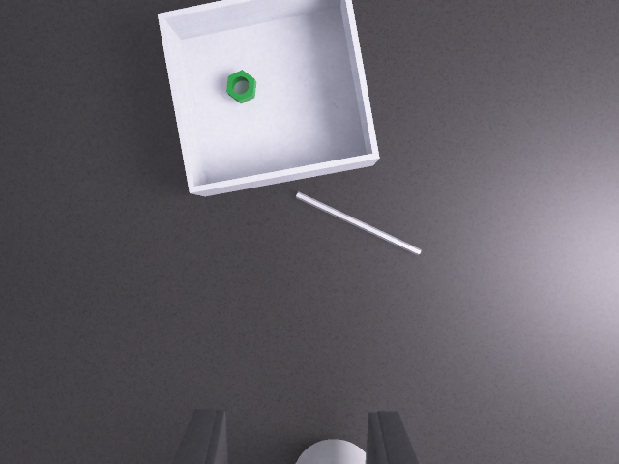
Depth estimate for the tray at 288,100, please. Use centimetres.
Estimated at 31.2 cm.
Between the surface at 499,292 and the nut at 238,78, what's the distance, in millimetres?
Around 202 mm.
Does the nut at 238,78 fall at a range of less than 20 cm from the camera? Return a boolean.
false
